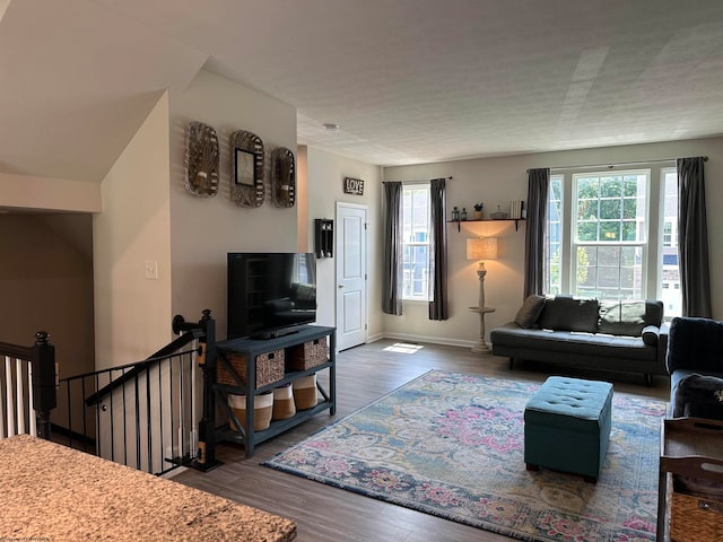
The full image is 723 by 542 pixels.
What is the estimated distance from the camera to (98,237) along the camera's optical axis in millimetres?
3820

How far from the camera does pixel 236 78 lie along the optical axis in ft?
12.1

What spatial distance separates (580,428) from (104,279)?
3.51 meters

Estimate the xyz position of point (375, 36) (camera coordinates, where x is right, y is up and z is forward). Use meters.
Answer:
(0.08, 1.38, 2.92)

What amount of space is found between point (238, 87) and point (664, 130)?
4.38 metres

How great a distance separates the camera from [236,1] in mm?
2504

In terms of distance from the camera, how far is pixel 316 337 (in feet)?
13.3

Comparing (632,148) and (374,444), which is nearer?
(374,444)

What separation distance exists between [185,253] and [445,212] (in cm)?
455

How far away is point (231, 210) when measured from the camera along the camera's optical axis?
12.6ft

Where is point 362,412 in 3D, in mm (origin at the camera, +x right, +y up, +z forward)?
(5, -1249, 4391)

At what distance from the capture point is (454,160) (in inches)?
283

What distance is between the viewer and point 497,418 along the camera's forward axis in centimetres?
423

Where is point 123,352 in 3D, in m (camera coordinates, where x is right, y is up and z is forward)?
(-1.78, -0.61, 3.72)

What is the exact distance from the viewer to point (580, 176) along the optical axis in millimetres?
6387

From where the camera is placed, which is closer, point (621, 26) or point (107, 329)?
point (621, 26)

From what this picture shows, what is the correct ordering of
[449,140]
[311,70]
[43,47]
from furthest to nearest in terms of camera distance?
[449,140] → [311,70] → [43,47]

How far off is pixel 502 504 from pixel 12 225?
475cm

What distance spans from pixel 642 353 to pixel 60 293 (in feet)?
19.4

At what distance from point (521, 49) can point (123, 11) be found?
2.30m

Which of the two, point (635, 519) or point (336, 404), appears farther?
point (336, 404)

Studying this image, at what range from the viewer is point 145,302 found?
11.6ft

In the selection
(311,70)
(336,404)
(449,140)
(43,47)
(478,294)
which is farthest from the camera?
(478,294)
